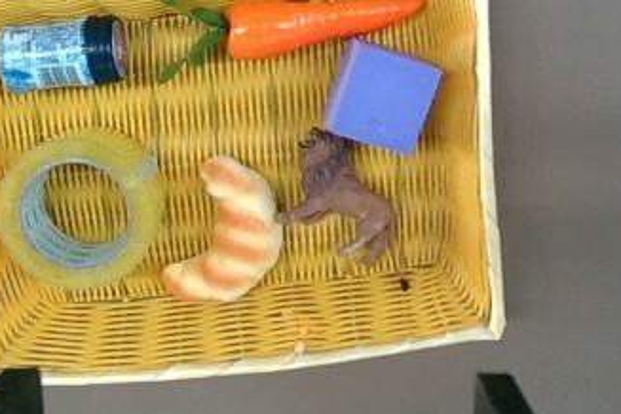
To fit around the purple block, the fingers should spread 7cm.
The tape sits 53cm from the camera.
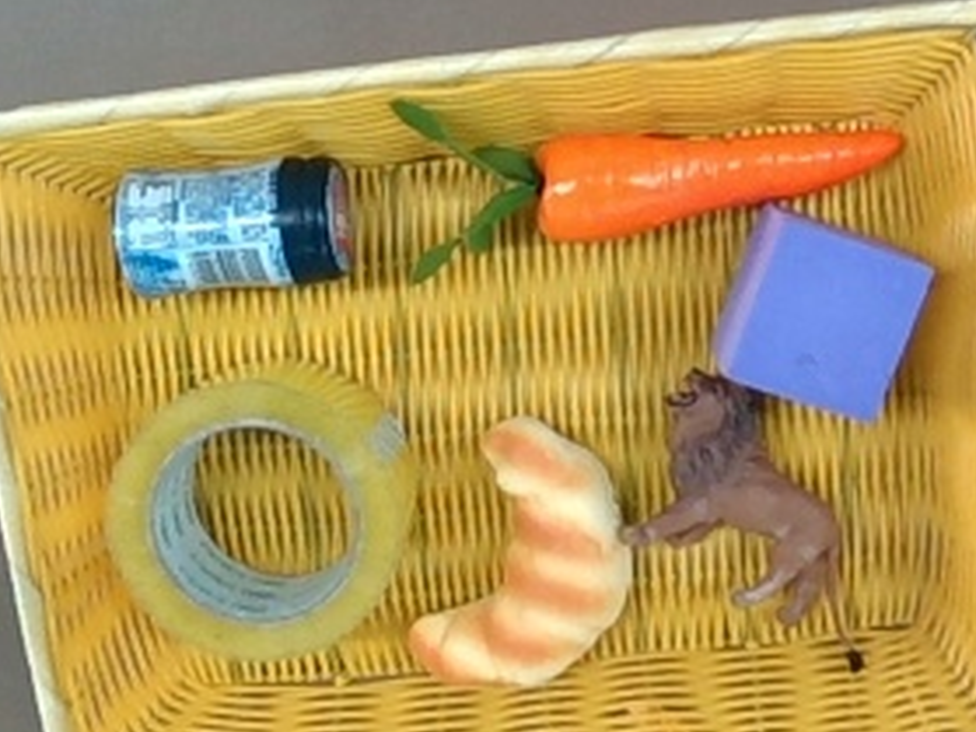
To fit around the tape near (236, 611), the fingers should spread 12cm.
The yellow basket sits 56cm from the camera.
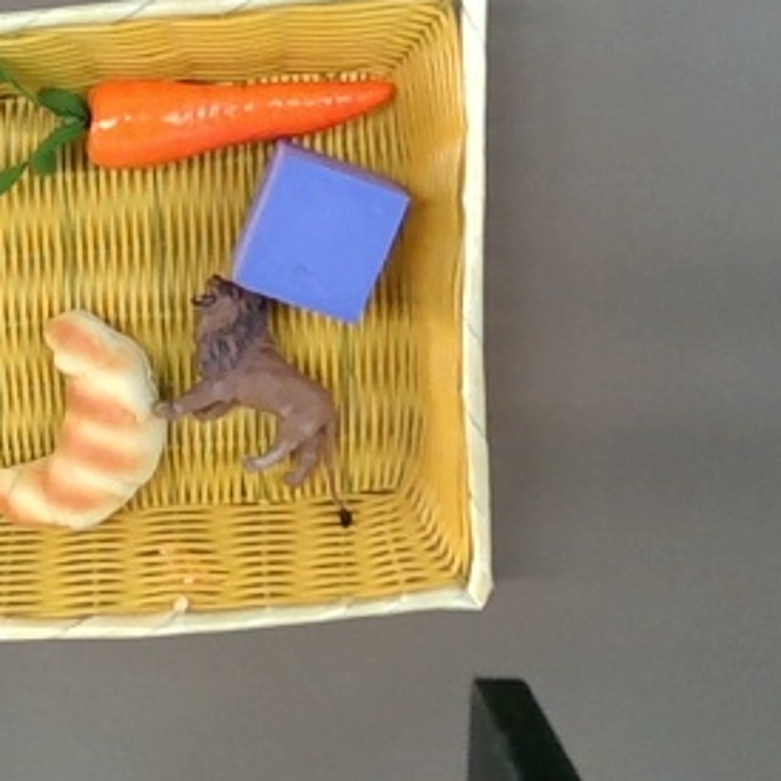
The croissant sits 53cm from the camera.
